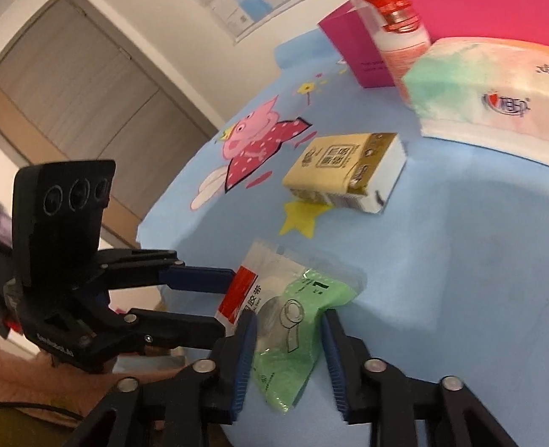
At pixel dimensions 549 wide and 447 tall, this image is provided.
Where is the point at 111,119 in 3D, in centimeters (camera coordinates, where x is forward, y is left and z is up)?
(111.0, 86.7, 57.1)

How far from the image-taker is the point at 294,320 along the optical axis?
0.376 ft

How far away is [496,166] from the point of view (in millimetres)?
109

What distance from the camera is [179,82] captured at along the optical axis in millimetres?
1235

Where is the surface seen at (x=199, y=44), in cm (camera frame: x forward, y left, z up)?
(81.9, 30.1, 71.1)

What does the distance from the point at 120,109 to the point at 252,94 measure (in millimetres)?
768

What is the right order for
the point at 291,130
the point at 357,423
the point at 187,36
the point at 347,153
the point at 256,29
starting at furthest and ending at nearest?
the point at 187,36
the point at 256,29
the point at 291,130
the point at 347,153
the point at 357,423

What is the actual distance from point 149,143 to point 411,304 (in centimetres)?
146.2

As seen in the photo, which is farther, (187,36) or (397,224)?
(187,36)

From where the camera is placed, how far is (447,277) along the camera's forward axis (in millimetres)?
98

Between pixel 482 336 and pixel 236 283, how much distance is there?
14.4cm

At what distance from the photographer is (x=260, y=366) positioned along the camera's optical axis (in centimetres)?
11.7

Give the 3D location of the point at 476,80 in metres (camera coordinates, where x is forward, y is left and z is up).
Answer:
(0.089, -0.102, 0.079)

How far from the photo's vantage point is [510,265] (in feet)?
0.258

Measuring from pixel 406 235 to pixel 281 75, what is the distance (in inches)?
21.52

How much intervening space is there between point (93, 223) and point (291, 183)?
0.497 feet

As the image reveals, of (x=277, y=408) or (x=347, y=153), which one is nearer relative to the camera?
(x=277, y=408)

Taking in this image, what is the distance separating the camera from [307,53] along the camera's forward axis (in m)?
0.489

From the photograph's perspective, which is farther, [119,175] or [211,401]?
[119,175]

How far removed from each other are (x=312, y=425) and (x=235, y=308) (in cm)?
8.4

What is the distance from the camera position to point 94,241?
6.68 inches

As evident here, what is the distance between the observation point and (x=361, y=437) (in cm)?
7.6

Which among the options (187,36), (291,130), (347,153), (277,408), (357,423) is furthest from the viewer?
(187,36)
